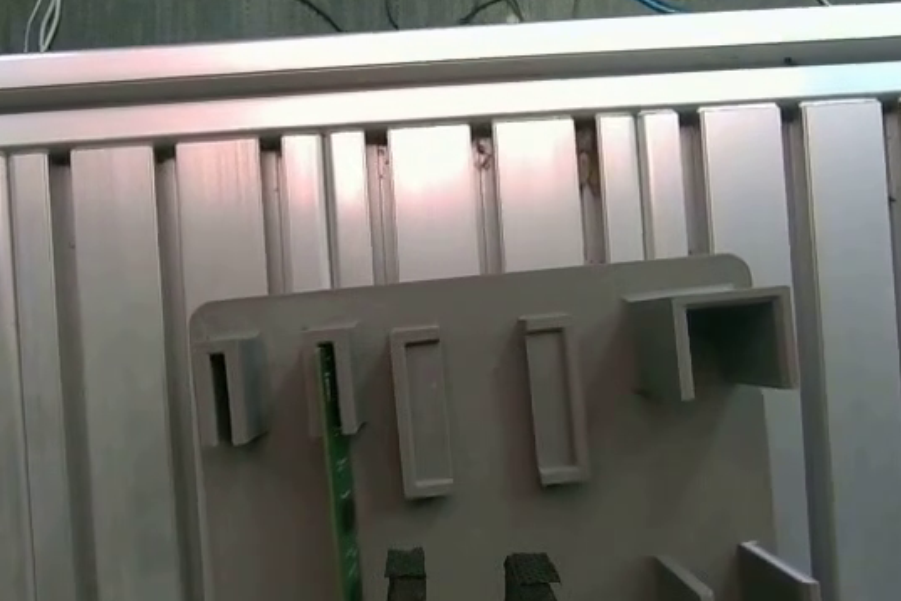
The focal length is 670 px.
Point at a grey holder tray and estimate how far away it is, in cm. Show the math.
Pixel: (562, 413)
Endpoints: (208, 522), (767, 469)
Span in the image = sqrt((767 - 208)^2 + (522 - 469)^2) = 562 px
Actual span: about 20.6 cm
Depth = focal length * actual span / span in the image = 670 * 20.6 / 562 = 24.6 cm
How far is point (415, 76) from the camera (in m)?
0.254
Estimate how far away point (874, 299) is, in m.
0.252
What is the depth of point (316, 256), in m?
0.248
